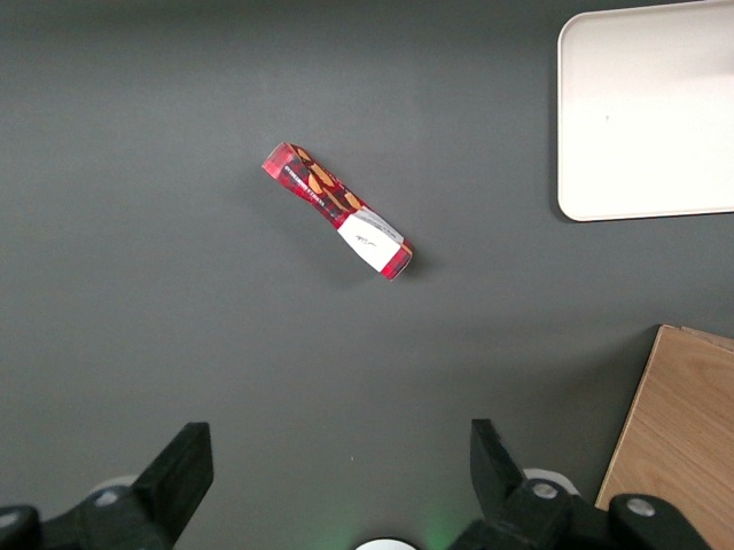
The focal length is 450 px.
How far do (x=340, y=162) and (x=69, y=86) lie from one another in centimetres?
39.6

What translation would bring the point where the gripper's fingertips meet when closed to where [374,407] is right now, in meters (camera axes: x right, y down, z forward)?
(0.019, 0.142, 0.520)

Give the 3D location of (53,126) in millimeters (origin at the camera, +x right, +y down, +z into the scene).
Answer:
(-454, -222, 633)

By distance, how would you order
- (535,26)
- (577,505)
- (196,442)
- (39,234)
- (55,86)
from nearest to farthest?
1. (577,505)
2. (196,442)
3. (535,26)
4. (55,86)
5. (39,234)

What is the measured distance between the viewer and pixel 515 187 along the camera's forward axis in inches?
24.20

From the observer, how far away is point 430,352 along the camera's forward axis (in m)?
0.663

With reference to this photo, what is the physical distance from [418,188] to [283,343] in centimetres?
30.3

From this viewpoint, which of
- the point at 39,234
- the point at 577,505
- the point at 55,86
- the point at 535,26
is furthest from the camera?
the point at 39,234

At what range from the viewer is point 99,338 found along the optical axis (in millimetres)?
689

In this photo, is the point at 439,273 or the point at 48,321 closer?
the point at 439,273

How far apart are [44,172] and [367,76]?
49.0 cm

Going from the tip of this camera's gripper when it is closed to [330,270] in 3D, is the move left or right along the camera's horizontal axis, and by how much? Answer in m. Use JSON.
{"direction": "left", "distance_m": 0.045}

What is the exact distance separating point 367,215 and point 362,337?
189mm

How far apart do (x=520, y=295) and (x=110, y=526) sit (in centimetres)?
61.2

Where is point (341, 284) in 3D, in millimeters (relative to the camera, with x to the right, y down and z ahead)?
(-42, 5, 653)

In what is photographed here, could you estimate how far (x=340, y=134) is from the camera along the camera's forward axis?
615mm

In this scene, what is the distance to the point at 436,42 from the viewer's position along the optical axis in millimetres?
587

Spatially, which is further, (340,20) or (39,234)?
(39,234)

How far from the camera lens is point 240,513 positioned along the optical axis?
2.397 feet

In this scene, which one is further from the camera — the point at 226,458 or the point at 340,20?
the point at 226,458

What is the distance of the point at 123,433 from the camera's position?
28.18 inches

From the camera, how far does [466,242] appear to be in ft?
2.073

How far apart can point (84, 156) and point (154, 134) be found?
111mm

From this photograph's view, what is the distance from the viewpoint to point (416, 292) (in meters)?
0.649

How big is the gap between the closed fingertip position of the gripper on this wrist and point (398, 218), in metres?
0.491

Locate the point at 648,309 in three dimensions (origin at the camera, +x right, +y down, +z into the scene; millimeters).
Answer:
(400, 42, 635)

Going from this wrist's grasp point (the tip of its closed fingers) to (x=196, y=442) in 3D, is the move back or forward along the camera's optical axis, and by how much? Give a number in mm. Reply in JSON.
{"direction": "back", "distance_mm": 28}
